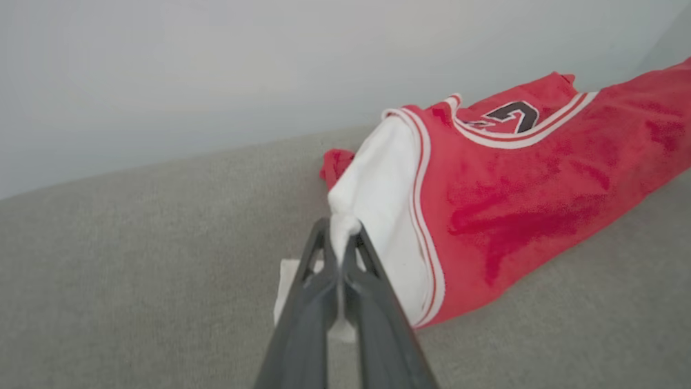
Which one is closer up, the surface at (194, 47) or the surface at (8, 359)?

the surface at (8, 359)

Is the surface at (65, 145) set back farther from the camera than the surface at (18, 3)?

yes

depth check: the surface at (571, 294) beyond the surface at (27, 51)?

no

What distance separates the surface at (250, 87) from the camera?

roughly 14.8 inches

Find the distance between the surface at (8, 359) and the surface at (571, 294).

roughly 14.9 inches

